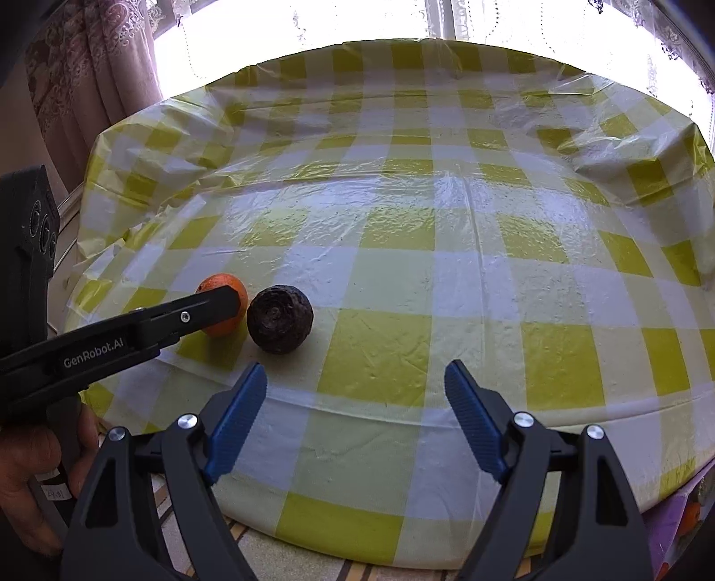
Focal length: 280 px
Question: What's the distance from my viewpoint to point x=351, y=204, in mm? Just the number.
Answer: 246

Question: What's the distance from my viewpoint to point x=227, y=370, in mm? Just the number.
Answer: 155

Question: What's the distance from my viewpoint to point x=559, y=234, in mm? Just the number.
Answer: 187

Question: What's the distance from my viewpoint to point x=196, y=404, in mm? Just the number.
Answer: 142

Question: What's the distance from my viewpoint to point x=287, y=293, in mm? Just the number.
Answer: 145

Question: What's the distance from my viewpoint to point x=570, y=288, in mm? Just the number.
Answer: 152

